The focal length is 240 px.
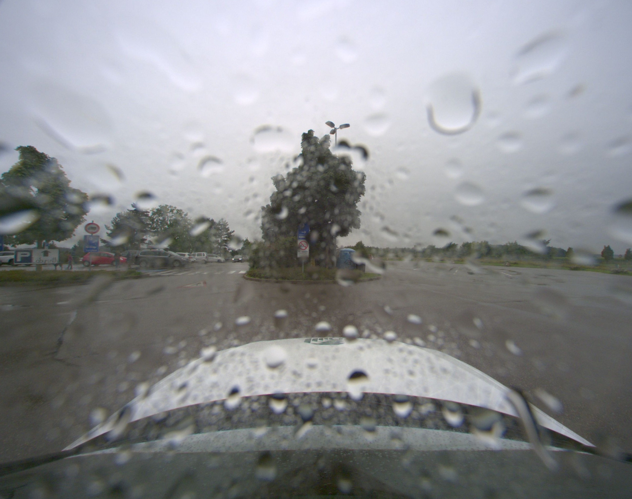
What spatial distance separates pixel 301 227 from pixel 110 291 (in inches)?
320

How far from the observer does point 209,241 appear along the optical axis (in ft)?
188

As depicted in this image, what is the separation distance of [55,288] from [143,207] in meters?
53.8

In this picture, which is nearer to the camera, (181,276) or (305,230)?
(305,230)

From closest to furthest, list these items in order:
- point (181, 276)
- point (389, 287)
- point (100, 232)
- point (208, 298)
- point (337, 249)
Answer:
1. point (208, 298)
2. point (389, 287)
3. point (100, 232)
4. point (337, 249)
5. point (181, 276)

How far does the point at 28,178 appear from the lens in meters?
11.1

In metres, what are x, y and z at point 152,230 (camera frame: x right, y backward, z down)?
(-42.78, -60.17, -4.40)

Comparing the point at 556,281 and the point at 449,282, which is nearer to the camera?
the point at 449,282

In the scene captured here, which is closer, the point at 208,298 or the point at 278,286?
the point at 208,298

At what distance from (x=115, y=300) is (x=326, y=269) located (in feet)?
31.3

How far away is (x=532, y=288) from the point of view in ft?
32.9

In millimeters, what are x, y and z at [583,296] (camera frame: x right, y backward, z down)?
(8663, -7799, 1590)

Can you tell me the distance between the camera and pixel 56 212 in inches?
455

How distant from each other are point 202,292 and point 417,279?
10.5 metres

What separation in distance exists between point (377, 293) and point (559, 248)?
93569 millimetres

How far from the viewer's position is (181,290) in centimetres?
913

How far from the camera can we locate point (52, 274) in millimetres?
11240

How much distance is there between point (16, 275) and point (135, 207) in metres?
52.1

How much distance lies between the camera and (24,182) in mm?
10948

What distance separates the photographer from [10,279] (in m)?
10.4

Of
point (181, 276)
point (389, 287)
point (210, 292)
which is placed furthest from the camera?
point (181, 276)

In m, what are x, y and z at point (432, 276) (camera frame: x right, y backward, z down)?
(7.33, -15.40, 1.80)

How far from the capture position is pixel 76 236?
1222cm
